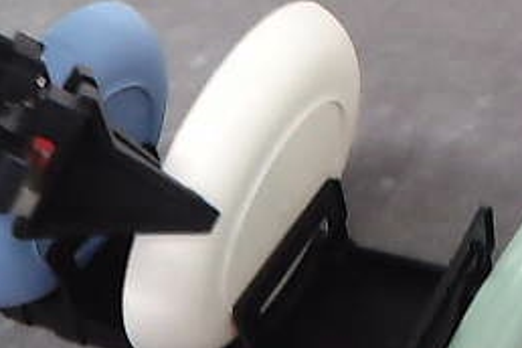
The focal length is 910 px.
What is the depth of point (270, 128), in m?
0.417
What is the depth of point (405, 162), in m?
0.638
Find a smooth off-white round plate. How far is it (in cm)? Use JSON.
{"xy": [268, 128], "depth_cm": 41.6}
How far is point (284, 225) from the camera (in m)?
0.487
